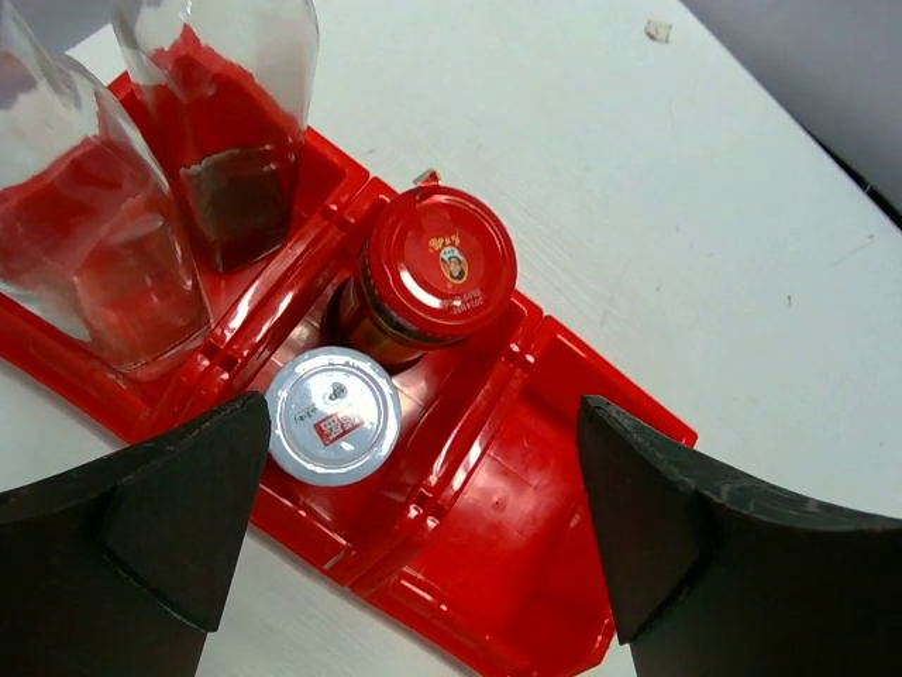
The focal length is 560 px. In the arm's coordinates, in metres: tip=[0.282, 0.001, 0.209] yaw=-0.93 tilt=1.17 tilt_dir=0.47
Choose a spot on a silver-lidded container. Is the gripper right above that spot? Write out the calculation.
Silver-lidded container: at (333, 402)
Spot straight below the gripper: (343, 436)
Offset right in the picture ≈ -0.006 m
Offset up in the picture ≈ 0.014 m
Picture right, in the arm's axes = (cos(yaw), sin(yaw)) = (cos(-0.93), sin(-0.93)) = (0.598, -0.802)
Picture up, in the arm's axes = (-sin(yaw), cos(yaw)) = (0.802, 0.598)
Move = offset right * picture right + offset up * picture up = -0.006 * (0.598, -0.802) + 0.014 * (0.802, 0.598) = (0.008, 0.013) m
Goal = tip + move = (0.282, 0.001) + (0.008, 0.013) = (0.290, 0.014) m
Length of the move = sqrt(0.008^2 + 0.013^2) = 0.015 m
Lined up (within 0.02 m)? 0.015 < 0.02, so yes
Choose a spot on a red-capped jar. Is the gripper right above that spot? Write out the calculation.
Red-capped jar: at (433, 281)
Spot straight below the gripper: (343, 436)
Offset right in the picture ≈ 0.024 m
Offset up in the picture ≈ 0.059 m
Picture right, in the arm's axes = (cos(yaw), sin(yaw)) = (cos(-0.93), sin(-0.93)) = (0.598, -0.802)
Picture up, in the arm's axes = (-sin(yaw), cos(yaw)) = (0.802, 0.598)
Move = offset right * picture right + offset up * picture up = 0.024 * (0.598, -0.802) + 0.059 * (0.802, 0.598) = (0.062, 0.016) m
Goal = tip + move = (0.282, 0.001) + (0.062, 0.016) = (0.344, 0.017) m
Length of the move = sqrt(0.062^2 + 0.016^2) = 0.064 m
Lined up (within 0.02 m)? 0.064 >= 0.02, so no
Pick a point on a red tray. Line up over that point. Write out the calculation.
Red tray: at (465, 539)
Spot straight below the gripper: (343, 436)
Offset right in the picture ≈ 0.098 m
Offset up in the picture ≈ -0.052 m
Picture right, in the arm's axes = (cos(yaw), sin(yaw)) = (cos(-0.93), sin(-0.93)) = (0.598, -0.802)
Picture up, in the arm's axes = (-sin(yaw), cos(yaw)) = (0.802, 0.598)
Move = offset right * picture right + offset up * picture up = 0.098 * (0.598, -0.802) + (-0.052) * (0.802, 0.598) = (0.017, -0.110) m
Goal = tip + move = (0.282, 0.001) + (0.017, -0.110) = (0.299, -0.109) m
Length of the move = sqrt(0.017^2 + (-0.110)^2) = 0.111 m
Lined up already (within 0.02 m)? 0.111 >= 0.02, so no
